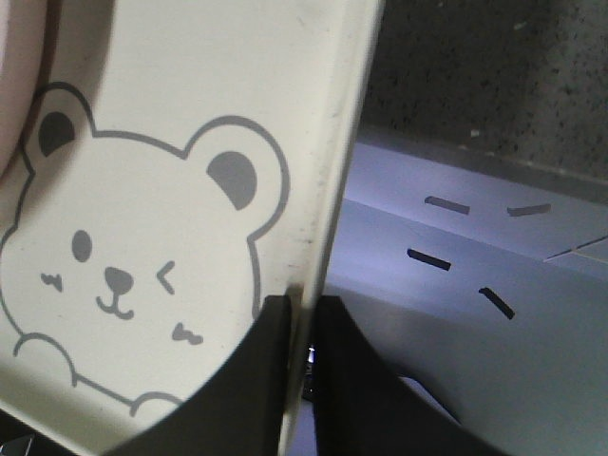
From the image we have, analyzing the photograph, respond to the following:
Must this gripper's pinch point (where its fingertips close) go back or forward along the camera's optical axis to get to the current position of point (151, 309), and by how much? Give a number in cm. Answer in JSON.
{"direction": "forward", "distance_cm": 2.5}

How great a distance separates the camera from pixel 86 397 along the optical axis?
0.519ft

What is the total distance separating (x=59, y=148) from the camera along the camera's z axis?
0.511 feet

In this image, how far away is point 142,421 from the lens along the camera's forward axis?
0.150 metres

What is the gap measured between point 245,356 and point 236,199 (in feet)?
0.185

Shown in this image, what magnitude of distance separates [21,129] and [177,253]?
69 millimetres

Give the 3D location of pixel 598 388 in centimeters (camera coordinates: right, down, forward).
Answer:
(57.4, 34.2, 91.3)

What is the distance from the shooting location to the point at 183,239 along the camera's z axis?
0.139m

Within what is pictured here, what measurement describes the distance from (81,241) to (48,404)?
0.191 feet

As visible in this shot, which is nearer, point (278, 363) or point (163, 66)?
point (278, 363)

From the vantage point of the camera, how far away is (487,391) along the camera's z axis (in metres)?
1.008

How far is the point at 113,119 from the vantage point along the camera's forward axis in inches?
5.76

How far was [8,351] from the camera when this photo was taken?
0.172m

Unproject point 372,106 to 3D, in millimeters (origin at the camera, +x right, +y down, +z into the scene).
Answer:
(35, -53, 233)

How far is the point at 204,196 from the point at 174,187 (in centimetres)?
1.1

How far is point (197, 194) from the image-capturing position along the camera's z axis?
0.137 meters

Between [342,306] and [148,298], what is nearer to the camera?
[342,306]

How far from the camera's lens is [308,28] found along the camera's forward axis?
122 millimetres

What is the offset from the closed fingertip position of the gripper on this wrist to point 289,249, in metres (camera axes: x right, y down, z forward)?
(-0.004, -0.020, 0.007)

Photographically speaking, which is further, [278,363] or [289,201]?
[289,201]

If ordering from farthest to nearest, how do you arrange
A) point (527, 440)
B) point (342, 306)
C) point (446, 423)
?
point (527, 440)
point (342, 306)
point (446, 423)

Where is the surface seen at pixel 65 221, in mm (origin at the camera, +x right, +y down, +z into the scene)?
(-79, 3, 157)

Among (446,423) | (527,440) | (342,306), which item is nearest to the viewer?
(446,423)

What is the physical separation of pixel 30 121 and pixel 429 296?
1.010 metres

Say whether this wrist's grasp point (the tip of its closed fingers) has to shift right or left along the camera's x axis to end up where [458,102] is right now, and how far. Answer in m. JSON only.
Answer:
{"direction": "right", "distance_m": 0.073}

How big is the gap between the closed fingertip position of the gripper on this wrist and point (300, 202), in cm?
3.3

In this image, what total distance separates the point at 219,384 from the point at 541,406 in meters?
1.112
